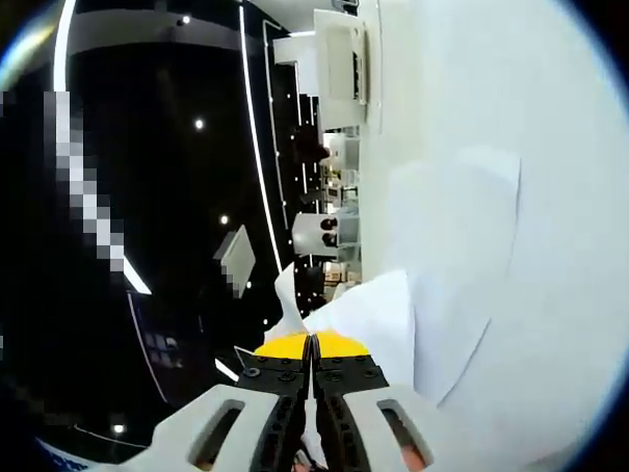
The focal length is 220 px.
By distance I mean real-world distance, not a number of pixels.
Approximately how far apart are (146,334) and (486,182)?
3.254 ft

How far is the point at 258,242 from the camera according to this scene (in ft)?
14.87

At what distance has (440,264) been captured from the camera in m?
0.12

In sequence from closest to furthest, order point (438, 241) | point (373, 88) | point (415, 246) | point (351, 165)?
point (438, 241), point (415, 246), point (373, 88), point (351, 165)

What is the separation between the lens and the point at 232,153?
3.40 m

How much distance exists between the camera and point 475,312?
76mm

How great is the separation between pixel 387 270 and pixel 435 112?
22.4cm

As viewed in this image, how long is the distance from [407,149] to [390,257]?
14.6 cm

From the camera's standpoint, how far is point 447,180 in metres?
0.12

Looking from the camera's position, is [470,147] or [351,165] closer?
[470,147]

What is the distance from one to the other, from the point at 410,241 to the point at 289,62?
6028 millimetres

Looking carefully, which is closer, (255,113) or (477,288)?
(477,288)

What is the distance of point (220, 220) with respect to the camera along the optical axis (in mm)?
3339

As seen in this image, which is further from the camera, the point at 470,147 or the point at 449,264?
the point at 449,264

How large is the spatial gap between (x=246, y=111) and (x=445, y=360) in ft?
14.52

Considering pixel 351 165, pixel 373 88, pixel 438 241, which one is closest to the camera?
pixel 438 241

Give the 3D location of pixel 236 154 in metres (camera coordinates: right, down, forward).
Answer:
(-1.376, -1.450, 3.525)

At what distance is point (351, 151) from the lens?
90.96 inches

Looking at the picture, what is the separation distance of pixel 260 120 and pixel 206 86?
187.1 centimetres

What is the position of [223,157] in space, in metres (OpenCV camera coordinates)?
(-1.476, -1.274, 3.173)

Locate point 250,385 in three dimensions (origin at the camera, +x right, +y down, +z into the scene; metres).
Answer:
(-0.022, 0.052, 0.061)

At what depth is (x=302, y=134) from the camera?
9.571ft

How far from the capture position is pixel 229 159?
3346mm
